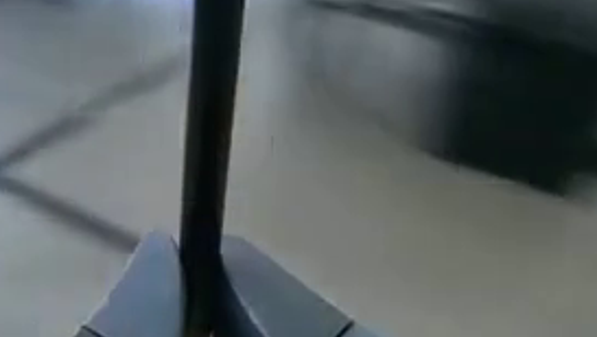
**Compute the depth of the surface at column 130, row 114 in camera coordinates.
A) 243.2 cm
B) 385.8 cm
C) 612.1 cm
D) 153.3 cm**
A

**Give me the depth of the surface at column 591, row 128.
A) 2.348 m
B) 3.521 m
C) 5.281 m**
A

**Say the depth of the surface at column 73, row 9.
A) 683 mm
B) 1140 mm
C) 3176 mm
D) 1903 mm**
C

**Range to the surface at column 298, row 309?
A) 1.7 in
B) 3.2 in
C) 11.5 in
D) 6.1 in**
B

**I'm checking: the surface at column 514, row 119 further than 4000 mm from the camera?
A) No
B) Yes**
A

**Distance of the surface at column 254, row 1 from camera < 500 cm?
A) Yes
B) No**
A

